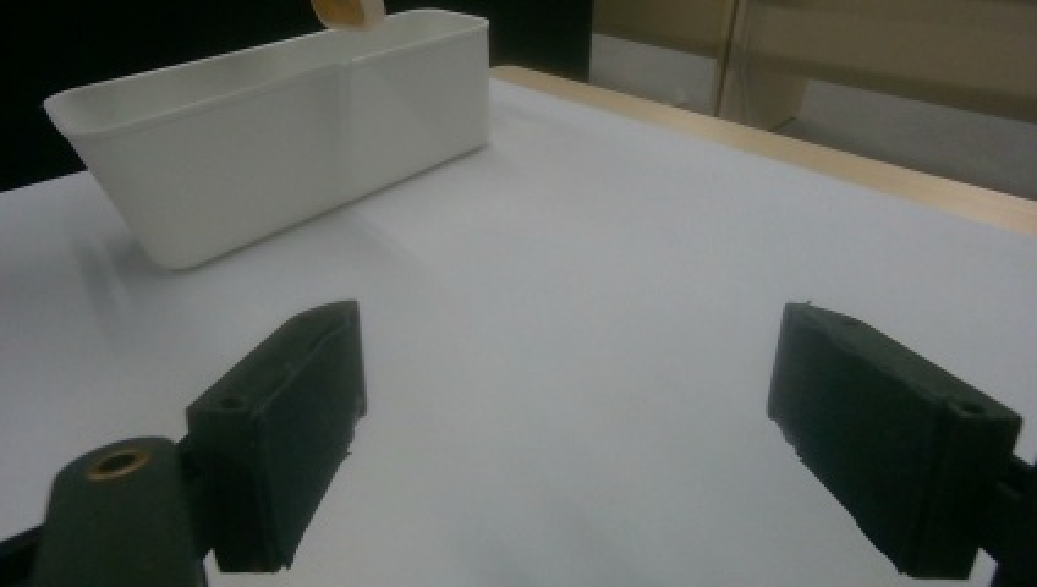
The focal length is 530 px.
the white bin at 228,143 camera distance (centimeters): 30.7
